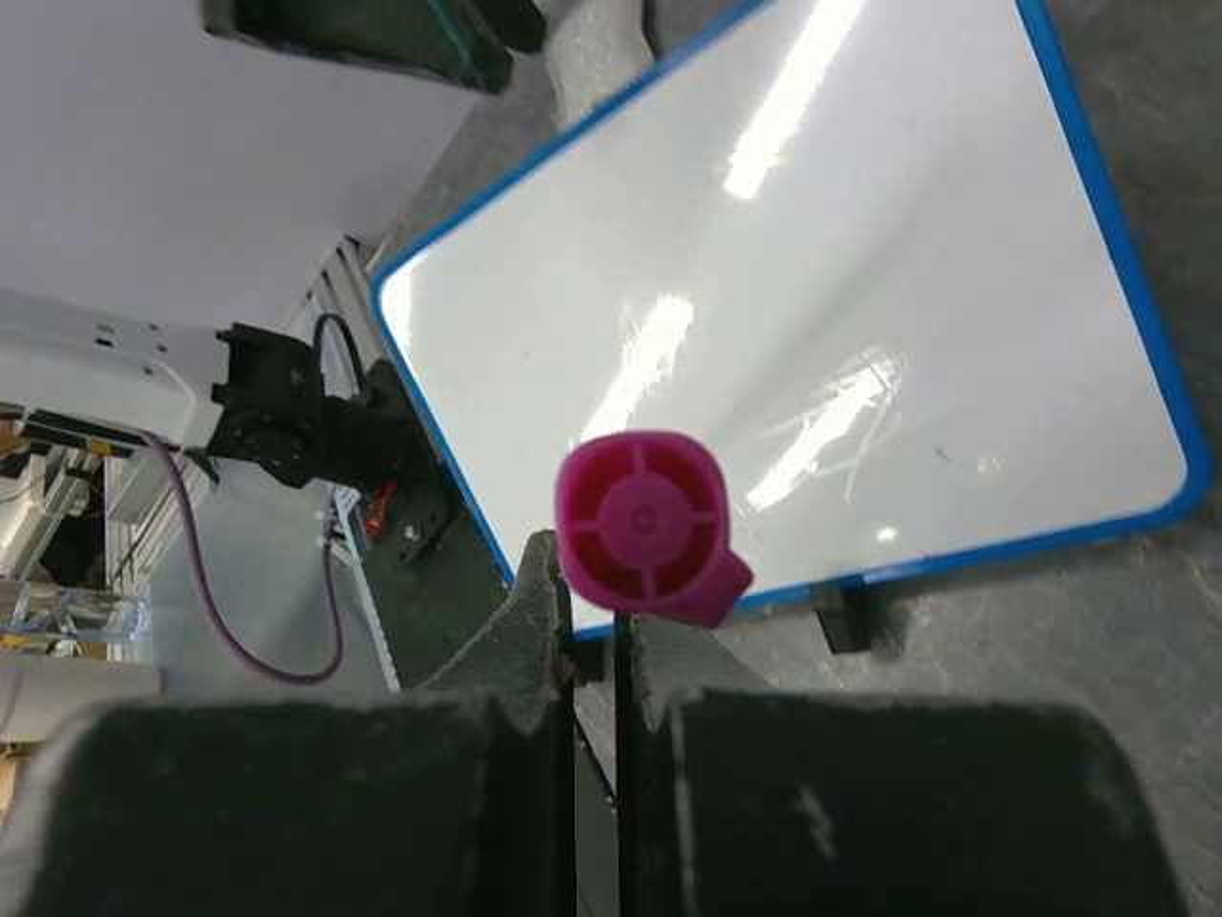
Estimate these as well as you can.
**Question:** For the log: distance between the blue strip at pixel (1198, 463) and the whiteboard at pixel (829, 253), in millimetres? Roughly is fine. Spell it out.
**Answer:** One hundred thirty-one millimetres.

**Question:** Can you estimate how wide the magenta end cap actually is, in millimetres? Roughly is fine. Spell it out.
**Answer:** Eighteen millimetres.

**Question:** Looking at this photo, is the blue strip at pixel (1198, 463) or the magenta end cap farther from where the picture was taken?
**Answer:** The blue strip.

**Question:** Range to the whiteboard at pixel (829, 253), in millimetres? Roughly is fine. Spell it out.
**Answer:** Two hundred sixty millimetres.

